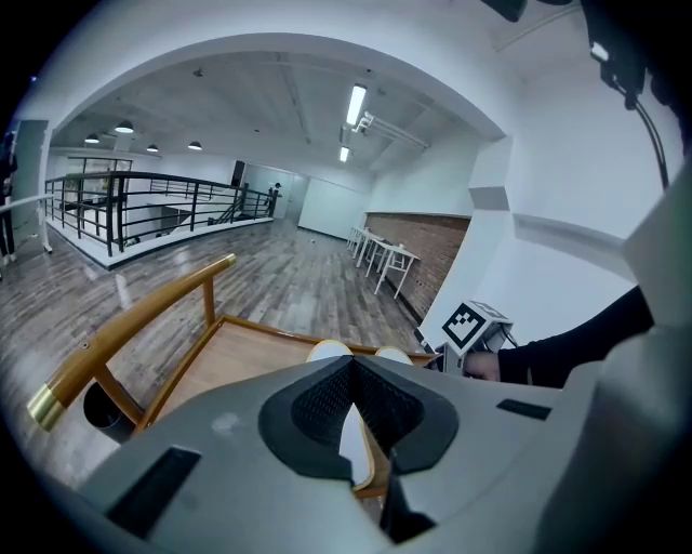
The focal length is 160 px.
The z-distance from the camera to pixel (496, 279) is 110.3 centimetres.
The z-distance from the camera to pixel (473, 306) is 20.2 centimetres.
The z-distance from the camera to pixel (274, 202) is 510.6 centimetres.
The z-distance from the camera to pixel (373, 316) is 188.3 centimetres.
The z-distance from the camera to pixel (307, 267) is 265.7 centimetres.
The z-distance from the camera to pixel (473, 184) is 116.3 centimetres.
